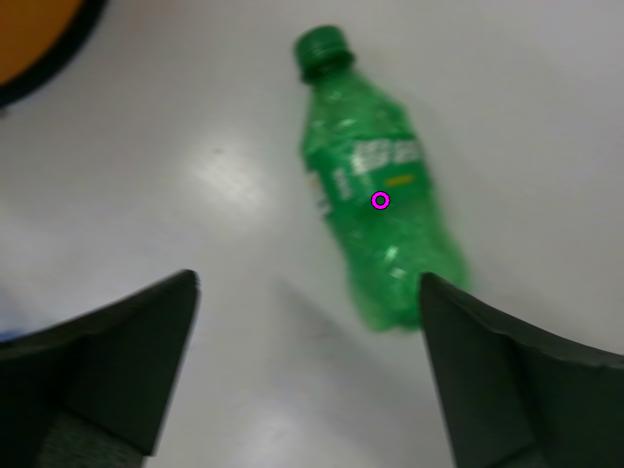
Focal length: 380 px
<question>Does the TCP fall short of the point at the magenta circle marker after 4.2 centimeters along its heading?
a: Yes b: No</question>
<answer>a</answer>
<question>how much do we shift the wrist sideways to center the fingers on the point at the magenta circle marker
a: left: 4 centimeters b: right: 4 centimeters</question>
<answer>b</answer>
